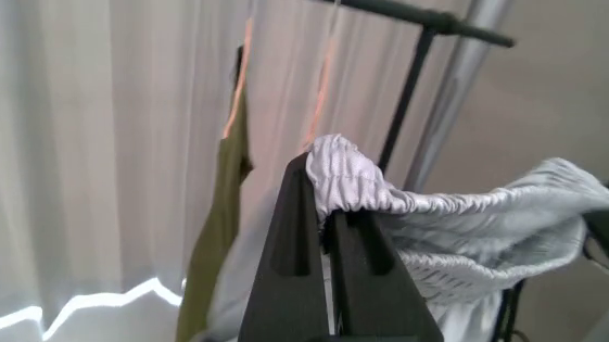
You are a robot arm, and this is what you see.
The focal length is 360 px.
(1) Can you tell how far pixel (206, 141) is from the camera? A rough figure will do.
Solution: 44in
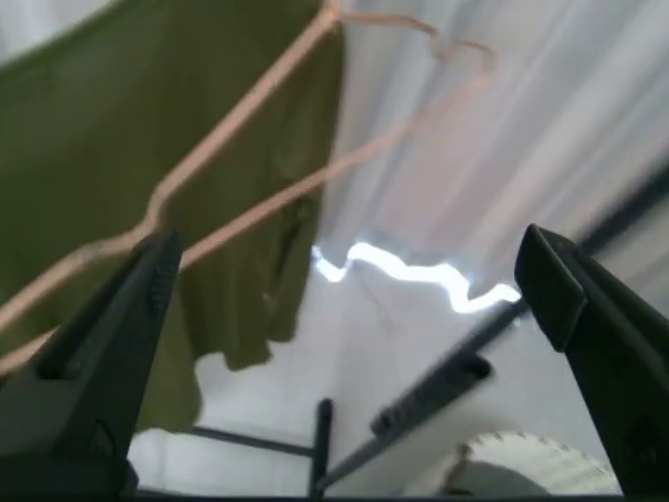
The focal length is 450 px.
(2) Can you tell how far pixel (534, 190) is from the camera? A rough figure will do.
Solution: 43in
